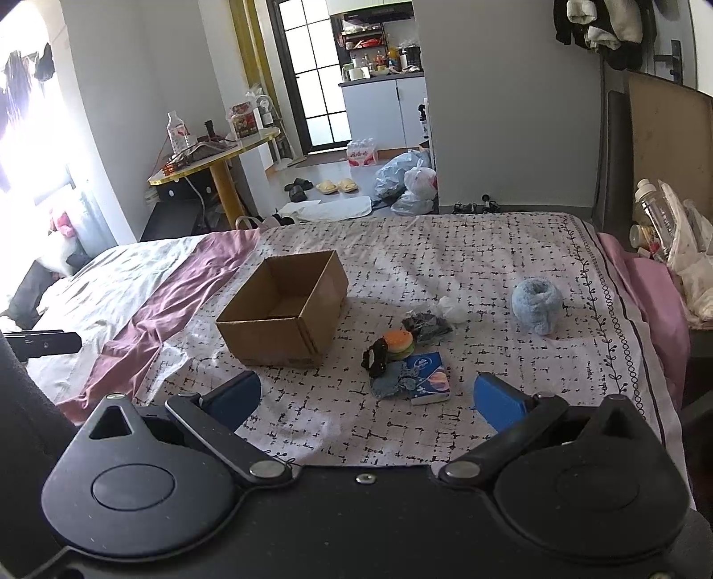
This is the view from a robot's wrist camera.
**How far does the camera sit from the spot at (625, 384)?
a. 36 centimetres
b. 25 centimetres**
a.

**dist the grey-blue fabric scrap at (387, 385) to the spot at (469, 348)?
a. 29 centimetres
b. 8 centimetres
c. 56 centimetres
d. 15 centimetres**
d.

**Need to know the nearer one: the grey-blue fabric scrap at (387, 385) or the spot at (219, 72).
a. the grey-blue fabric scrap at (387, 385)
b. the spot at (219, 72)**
a.

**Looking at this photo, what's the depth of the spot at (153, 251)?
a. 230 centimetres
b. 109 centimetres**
b.

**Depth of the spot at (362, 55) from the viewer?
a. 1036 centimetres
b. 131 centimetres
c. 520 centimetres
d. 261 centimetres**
d.

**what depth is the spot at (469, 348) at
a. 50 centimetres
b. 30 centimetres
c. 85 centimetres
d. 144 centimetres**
a.

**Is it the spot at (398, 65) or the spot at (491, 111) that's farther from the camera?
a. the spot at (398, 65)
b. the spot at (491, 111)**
a.

